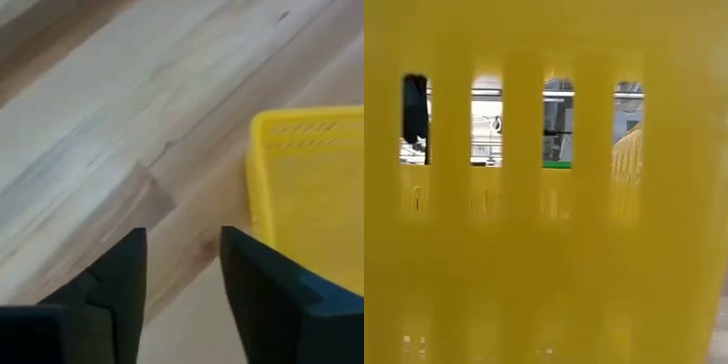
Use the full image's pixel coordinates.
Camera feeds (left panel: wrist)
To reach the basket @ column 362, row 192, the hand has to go right.
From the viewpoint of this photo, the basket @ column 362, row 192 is 9.2 inches away.
